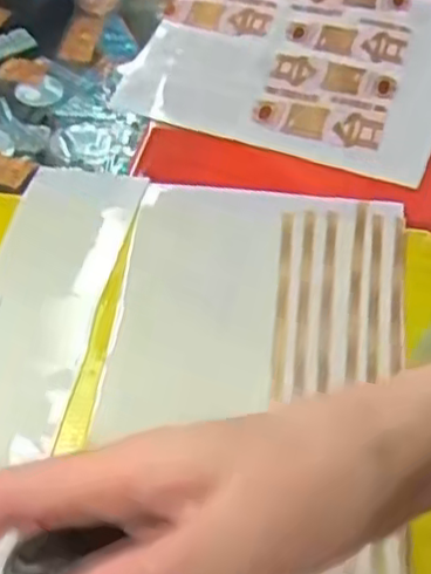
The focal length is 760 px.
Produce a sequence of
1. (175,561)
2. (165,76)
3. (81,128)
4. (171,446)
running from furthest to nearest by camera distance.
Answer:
(81,128)
(165,76)
(171,446)
(175,561)

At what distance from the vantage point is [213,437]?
0.713 feet

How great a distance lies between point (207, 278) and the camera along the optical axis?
0.433 metres

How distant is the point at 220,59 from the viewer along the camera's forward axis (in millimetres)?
567

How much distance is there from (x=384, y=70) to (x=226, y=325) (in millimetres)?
247

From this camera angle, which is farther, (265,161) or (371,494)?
(265,161)

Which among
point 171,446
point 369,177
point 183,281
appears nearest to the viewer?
point 171,446

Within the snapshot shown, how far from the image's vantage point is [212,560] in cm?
18.8

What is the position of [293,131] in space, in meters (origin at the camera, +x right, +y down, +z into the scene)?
(0.051, -0.101, 0.521)

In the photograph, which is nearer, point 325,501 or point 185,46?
point 325,501

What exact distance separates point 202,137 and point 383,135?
11.8cm

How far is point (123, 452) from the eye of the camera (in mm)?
224

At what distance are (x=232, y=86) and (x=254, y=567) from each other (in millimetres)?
416

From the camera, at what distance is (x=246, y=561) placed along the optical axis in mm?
190

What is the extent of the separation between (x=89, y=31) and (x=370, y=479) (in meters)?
0.578

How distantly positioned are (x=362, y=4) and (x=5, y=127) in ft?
0.951

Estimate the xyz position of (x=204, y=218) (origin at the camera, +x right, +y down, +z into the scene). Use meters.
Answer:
(-0.007, -0.039, 0.448)

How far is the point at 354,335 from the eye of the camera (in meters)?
0.426

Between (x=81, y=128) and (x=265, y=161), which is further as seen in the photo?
(x=81, y=128)

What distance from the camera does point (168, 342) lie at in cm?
41.4

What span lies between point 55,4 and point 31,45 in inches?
3.92

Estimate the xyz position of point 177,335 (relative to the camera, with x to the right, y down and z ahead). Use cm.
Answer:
(-2.1, 2.7, 41.6)

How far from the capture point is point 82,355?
0.403 metres
